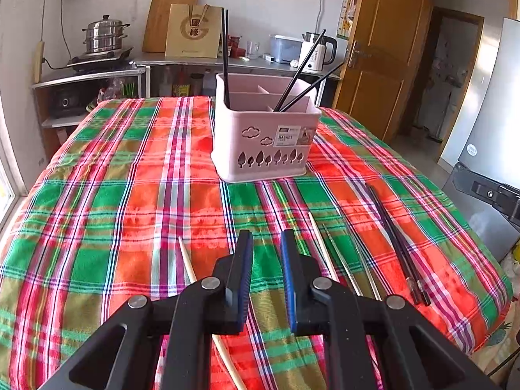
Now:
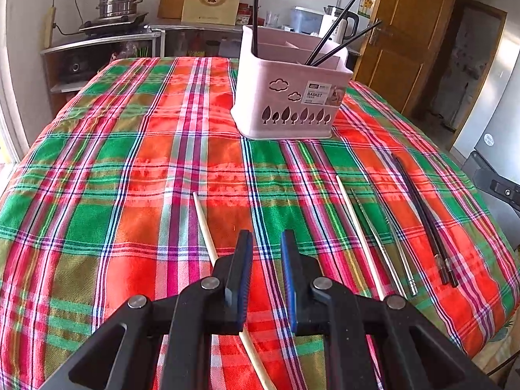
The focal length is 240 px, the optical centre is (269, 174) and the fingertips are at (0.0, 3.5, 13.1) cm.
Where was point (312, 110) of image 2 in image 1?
[284, 152]
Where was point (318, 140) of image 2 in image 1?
[292, 179]
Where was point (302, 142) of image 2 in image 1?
[277, 181]
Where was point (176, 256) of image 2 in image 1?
[166, 293]
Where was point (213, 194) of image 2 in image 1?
[196, 237]
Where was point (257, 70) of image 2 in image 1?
[229, 121]
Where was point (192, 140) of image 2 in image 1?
[176, 188]
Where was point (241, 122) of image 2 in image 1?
[220, 167]
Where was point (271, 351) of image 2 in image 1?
[250, 370]
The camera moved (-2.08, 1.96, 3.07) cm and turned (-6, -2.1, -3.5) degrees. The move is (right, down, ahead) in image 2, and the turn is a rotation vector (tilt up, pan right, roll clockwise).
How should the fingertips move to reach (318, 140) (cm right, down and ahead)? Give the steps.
In image 1: (292, 179)
Lens distortion: small
Without the rotation = (292, 179) rotated by (6, 2.1, 3.5) degrees = (301, 155)
Shift in x = 301 - 318 = -17 px
Pixels from centre = 301 - 269 = 32 px
Depth = (focal length * move right - pixels from centre * move ahead) / shift = (240 * (-2.08) - 32 * 3.07) / (-17) = (-499.2 - 98.24) / (-17) = -597.44 / (-17) = 35.1 cm
Right of the camera ~ 7.4 cm
Down from the camera ~ -5.0 cm
Offset = (right, down, depth) - fingertips = (7.4, -5.0, 35.1) - (0.0, 3.5, 13.1) = (7.4, -8.5, 22.0) cm
Between the fingers? no
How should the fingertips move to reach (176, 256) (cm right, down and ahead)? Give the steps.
In image 1: (166, 293)
Lens distortion: too large to triangulate
Estimated depth ~ 17.3 cm
Right of the camera ~ -7.4 cm
Down from the camera ~ 6.5 cm
Offset = (right, down, depth) - fingertips = (-7.4, 6.5, 17.3) - (0.0, 3.5, 13.1) = (-7.4, 3.0, 4.2) cm
Between the fingers? no
